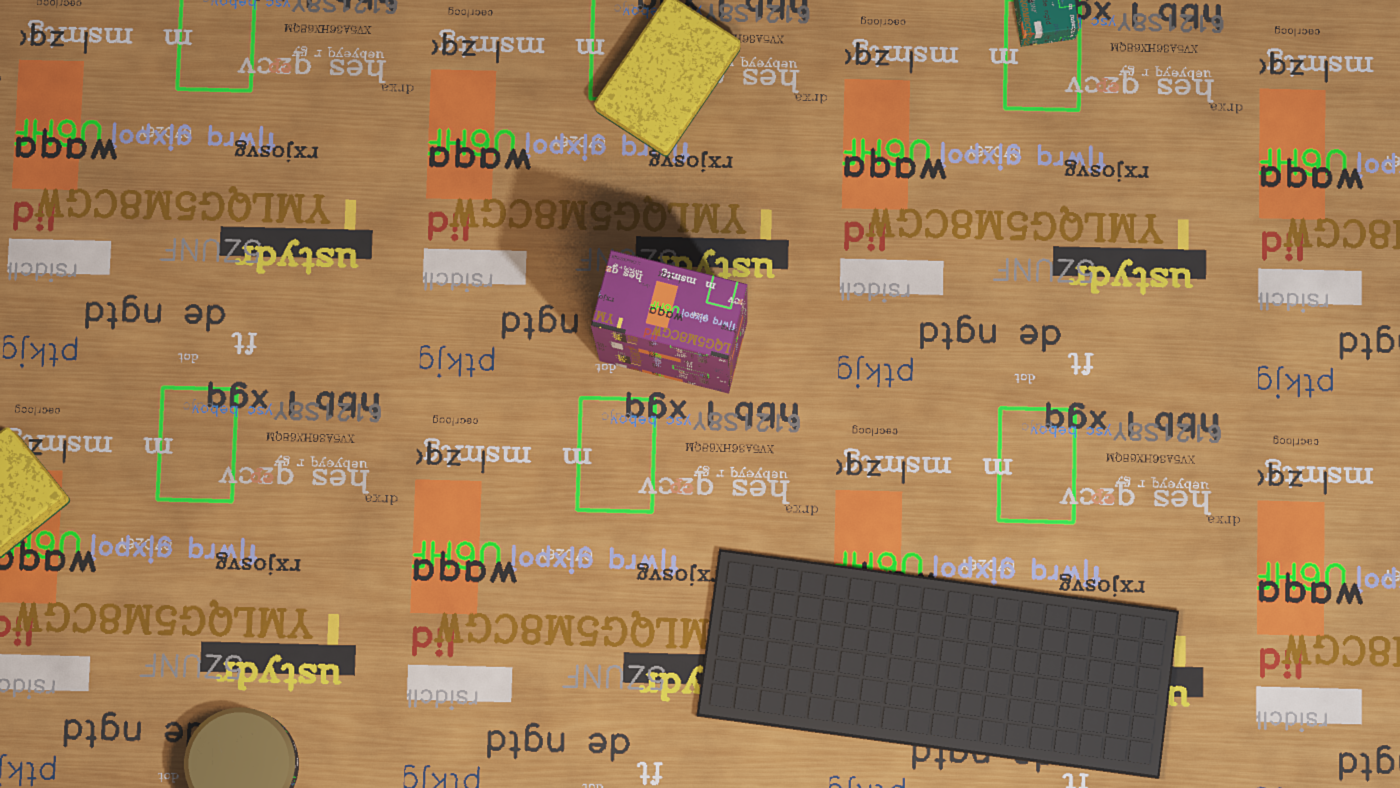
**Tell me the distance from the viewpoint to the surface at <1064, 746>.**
About 2.90 m.

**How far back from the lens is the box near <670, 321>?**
About 2.79 m.

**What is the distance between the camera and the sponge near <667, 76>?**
About 2.97 m.

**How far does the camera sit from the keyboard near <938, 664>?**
About 2.91 m.

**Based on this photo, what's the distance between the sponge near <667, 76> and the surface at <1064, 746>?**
About 0.61 m.

